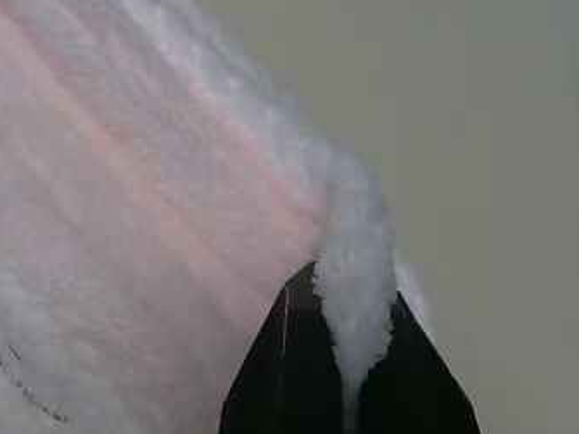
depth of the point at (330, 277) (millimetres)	116
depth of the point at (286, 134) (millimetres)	158
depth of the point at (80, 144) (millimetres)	146
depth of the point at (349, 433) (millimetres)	89
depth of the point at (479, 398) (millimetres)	180
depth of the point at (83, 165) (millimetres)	145
